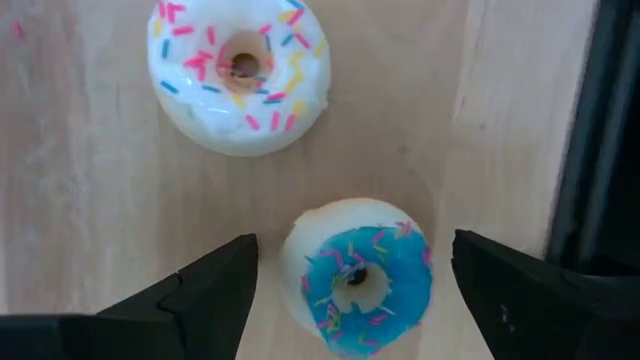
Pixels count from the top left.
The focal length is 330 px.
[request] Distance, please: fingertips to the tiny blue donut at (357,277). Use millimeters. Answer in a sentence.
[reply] The tiny blue donut at (357,277) sits 13 mm from the gripper's fingertips.
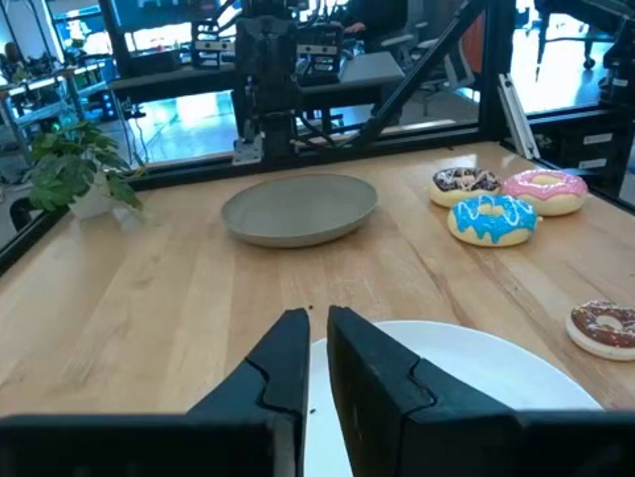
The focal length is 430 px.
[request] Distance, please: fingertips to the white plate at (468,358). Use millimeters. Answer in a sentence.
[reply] The white plate at (468,358) sits 218 mm from the gripper's fingertips.
